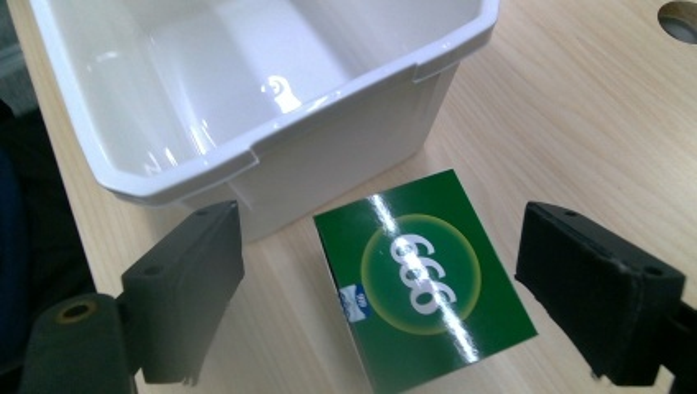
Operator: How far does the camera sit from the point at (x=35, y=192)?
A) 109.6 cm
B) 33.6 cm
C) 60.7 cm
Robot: B
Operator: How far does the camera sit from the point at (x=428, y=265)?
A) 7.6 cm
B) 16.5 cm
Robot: B
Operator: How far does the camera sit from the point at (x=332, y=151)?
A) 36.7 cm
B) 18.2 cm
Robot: B
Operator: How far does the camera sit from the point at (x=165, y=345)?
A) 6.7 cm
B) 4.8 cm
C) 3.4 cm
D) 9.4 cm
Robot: A
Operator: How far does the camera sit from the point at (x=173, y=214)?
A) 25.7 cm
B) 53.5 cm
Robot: A
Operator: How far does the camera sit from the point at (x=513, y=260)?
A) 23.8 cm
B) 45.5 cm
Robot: A
